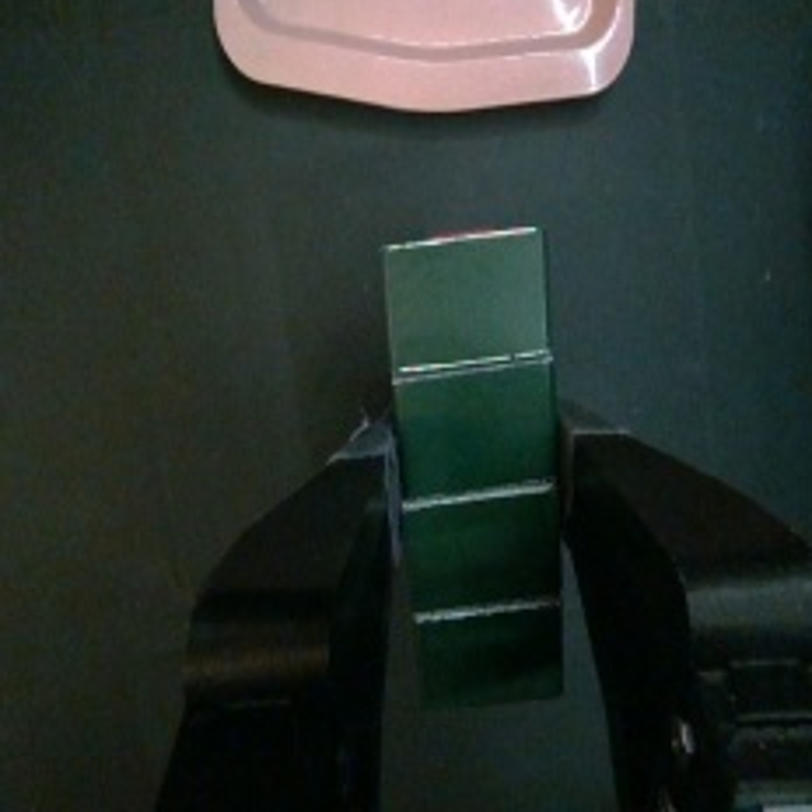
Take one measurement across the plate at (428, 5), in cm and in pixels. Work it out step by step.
Physical span ≈ 15.1 cm
Edge pixels: (215, 14), (635, 14)
Span in the image = 635 - 215 = 420 px
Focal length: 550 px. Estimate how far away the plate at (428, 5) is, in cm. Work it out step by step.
Depth = focal length · physical span / span in the image = 550 · 15.1 / 420 = 19.8 cm
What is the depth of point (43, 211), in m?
0.189
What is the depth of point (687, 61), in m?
0.210
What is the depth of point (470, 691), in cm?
11.6
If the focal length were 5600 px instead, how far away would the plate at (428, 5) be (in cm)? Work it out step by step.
Depth = focal length · physical span / span in the image = 5600 · 15.1 / 420 = 201.3 cm
